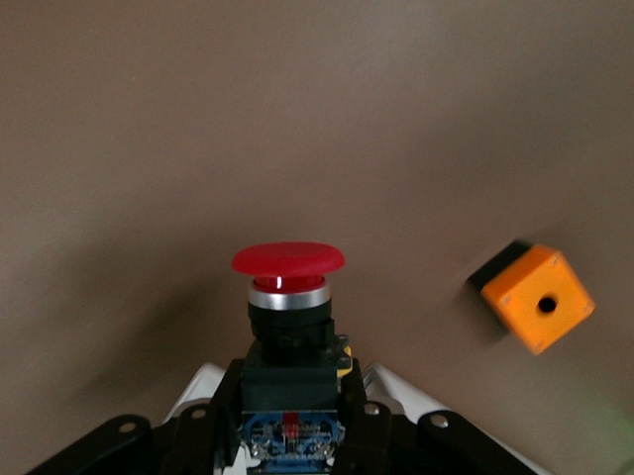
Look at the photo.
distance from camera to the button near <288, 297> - 13 cm
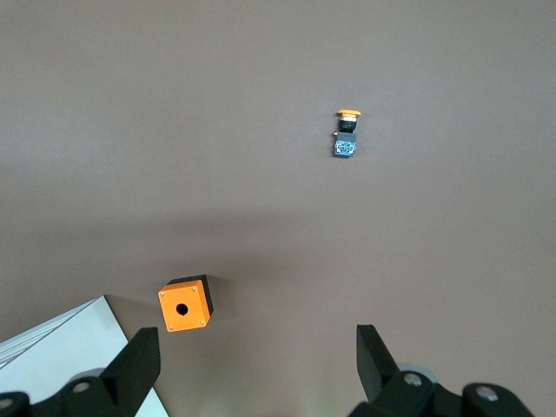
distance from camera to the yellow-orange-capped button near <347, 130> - 57 cm
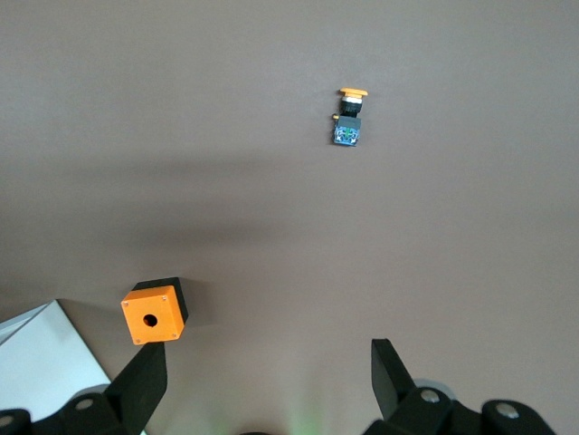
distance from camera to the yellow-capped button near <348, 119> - 49 cm
